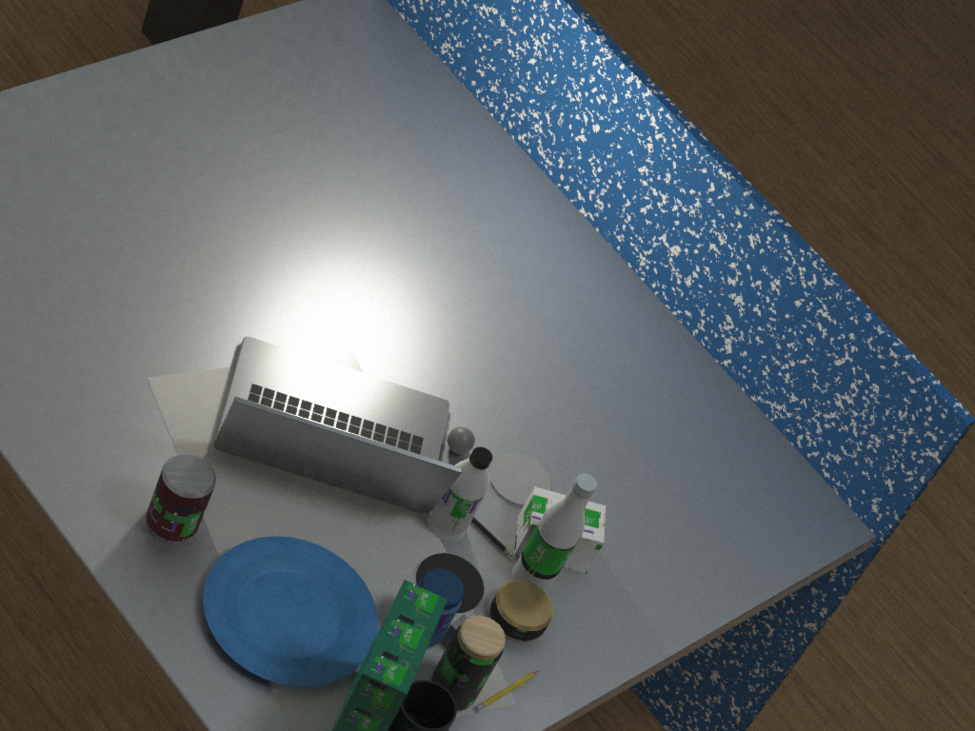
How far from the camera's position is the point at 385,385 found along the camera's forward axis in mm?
3599

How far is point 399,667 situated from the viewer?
301.9 centimetres

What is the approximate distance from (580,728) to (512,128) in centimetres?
105.1

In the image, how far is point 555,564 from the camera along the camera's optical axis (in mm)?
3397

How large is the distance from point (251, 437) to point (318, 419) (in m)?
0.178

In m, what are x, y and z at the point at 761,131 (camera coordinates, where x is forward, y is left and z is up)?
(5.448, -0.615, 0.525)

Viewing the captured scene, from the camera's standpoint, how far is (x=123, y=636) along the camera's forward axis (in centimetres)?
405.2

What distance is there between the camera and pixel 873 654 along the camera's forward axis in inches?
179.27

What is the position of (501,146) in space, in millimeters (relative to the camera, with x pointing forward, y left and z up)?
(4043, -23, 366)

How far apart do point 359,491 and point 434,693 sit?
373 mm

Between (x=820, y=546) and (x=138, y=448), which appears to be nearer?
(x=138, y=448)

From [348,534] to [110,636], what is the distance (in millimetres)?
794

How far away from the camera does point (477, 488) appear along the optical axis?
11.085ft

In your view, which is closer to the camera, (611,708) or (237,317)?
(237,317)

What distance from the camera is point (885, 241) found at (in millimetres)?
5340

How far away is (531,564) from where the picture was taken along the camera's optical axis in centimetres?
340.8

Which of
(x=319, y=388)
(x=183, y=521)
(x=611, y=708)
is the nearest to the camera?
(x=183, y=521)

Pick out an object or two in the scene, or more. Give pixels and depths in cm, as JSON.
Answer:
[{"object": "box", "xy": [391, 661], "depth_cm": 302.2}, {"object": "can", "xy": [522, 610], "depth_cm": 338.0}]
